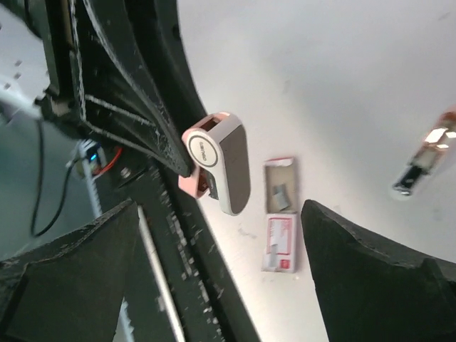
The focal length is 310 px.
distance left right from fingers to the stapler at column 215, row 137? Answer: 0.2 centimeters left.
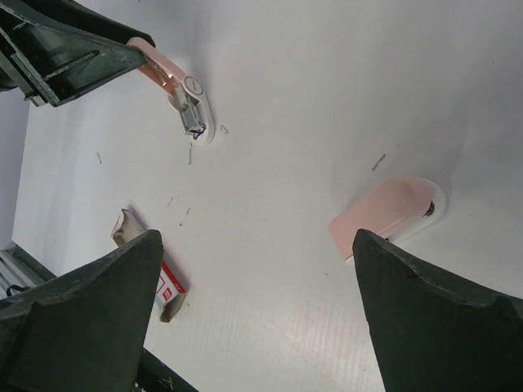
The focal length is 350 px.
distance left right from fingers to the pink stapler at column 402, row 207? Answer: 7.0 centimeters right.
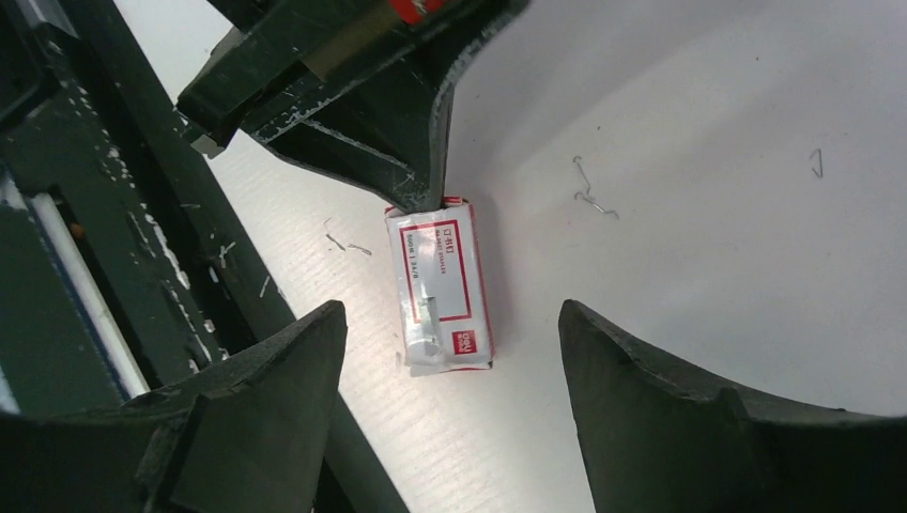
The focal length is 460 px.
distance left right from fingers to the box at column 448, row 342? Answer: 0.2 centimeters left.
